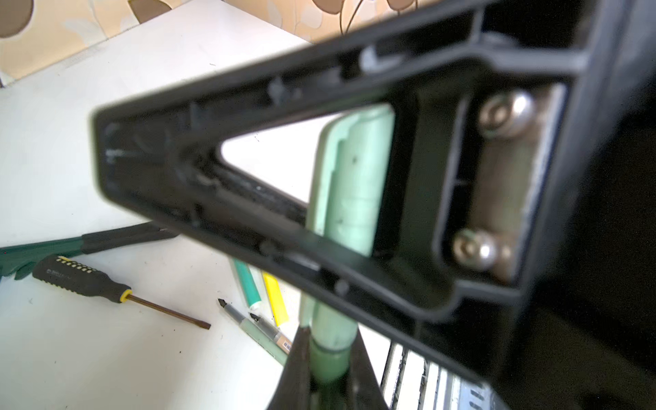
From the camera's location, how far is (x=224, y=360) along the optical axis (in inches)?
9.97

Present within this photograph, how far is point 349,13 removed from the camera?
0.567 m

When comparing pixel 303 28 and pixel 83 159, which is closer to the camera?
pixel 83 159

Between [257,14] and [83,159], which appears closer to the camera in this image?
[83,159]

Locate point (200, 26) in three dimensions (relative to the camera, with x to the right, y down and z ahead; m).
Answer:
(-0.303, -0.396, 0.542)

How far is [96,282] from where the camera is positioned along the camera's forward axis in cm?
24.8

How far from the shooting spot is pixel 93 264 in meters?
0.274

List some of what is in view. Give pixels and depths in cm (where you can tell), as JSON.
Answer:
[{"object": "teal green pen", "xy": [246, 284], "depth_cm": 28.3}, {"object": "bright yellow pen", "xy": [275, 298], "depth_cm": 28.3}, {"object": "grey-green cap", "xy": [351, 169]}, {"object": "uncapped grey-green pen", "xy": [264, 327], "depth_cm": 26.8}]

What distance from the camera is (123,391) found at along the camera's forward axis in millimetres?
228

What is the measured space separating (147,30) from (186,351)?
616mm

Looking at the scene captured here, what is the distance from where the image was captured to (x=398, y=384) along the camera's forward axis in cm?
26.9

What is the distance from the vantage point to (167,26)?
521 mm

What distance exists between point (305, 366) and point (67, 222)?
39.5 cm

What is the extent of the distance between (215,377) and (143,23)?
0.710 meters

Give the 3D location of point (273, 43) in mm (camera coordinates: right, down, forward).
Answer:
(-132, -368, 559)

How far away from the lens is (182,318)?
0.859 feet

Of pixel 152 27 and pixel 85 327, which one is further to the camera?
pixel 152 27

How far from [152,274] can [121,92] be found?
332 mm
